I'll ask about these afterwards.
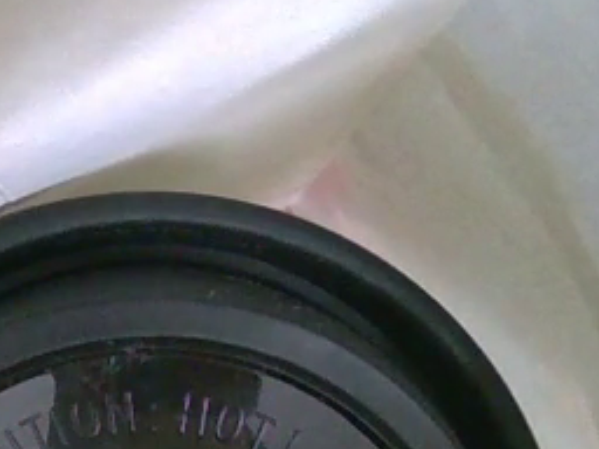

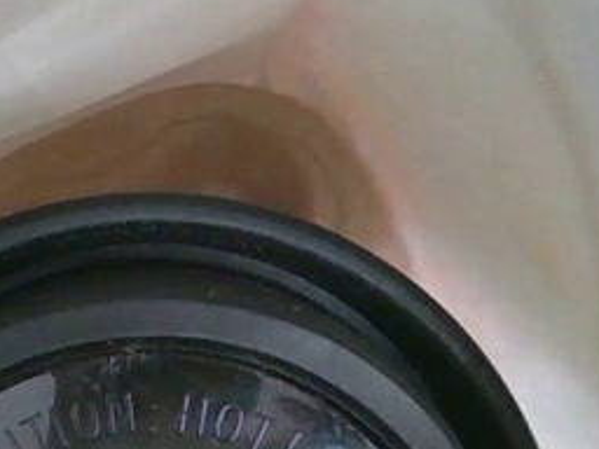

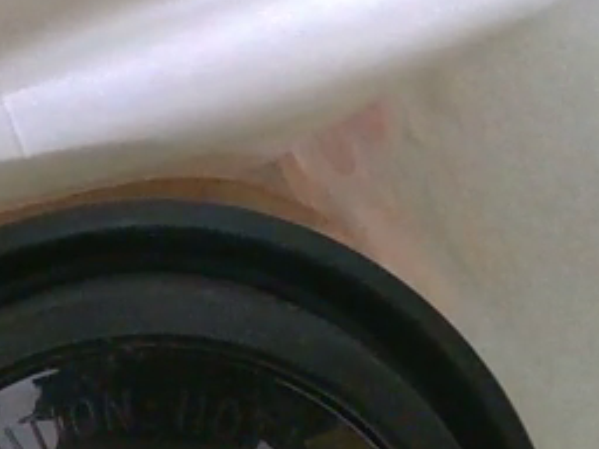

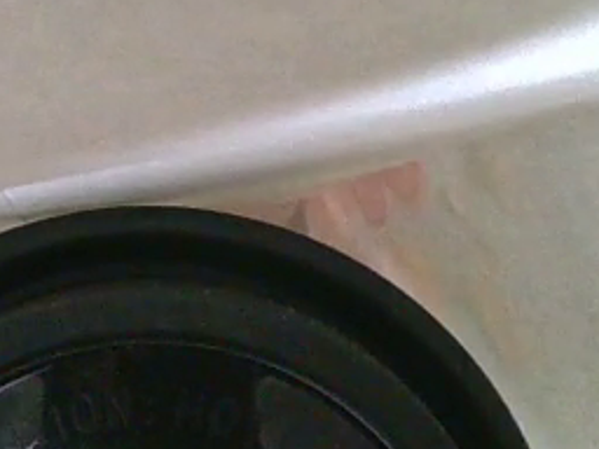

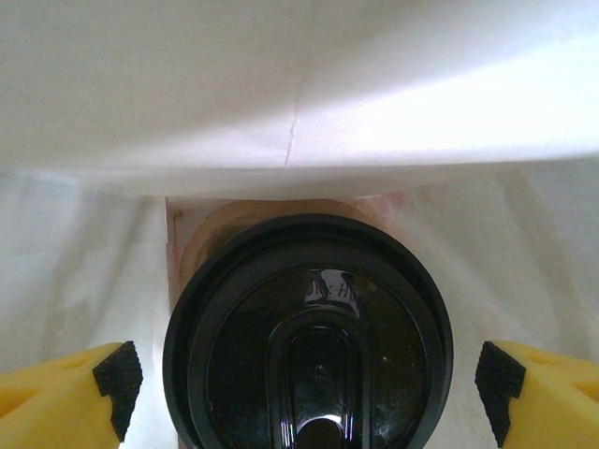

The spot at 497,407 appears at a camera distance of 0.085 metres.
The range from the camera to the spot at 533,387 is 0.072 metres.
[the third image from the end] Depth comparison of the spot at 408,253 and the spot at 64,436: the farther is the spot at 408,253.
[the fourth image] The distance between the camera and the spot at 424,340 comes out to 0.100 metres.
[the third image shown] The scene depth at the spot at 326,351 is 0.085 metres.
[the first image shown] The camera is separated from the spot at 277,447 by 0.082 metres.
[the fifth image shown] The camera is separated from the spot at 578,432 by 0.061 metres.
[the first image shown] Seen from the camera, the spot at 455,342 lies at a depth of 0.102 metres.
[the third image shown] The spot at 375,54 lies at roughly 0.213 metres from the camera.
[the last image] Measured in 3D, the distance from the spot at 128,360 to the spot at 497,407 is 0.089 metres.
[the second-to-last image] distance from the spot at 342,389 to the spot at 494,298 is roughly 0.136 metres
